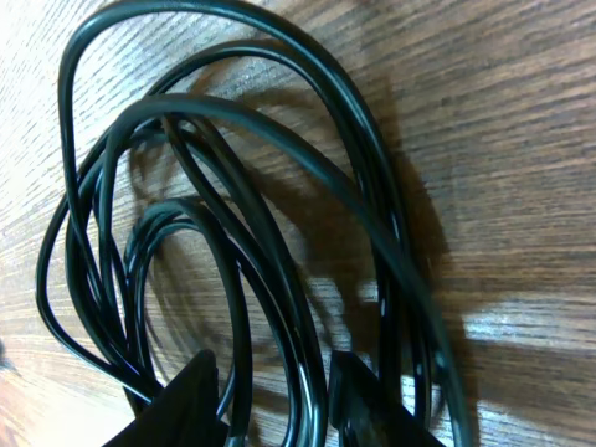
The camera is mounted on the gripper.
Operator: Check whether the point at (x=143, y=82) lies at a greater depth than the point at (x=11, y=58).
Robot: Nope
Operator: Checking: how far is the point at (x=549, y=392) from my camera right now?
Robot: 7.7 cm
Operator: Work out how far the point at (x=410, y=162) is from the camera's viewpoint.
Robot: 8.0 cm
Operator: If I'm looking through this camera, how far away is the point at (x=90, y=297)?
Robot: 14.1 cm
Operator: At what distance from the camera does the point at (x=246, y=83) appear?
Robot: 9.9 cm
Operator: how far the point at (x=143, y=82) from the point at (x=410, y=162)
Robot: 8.8 cm
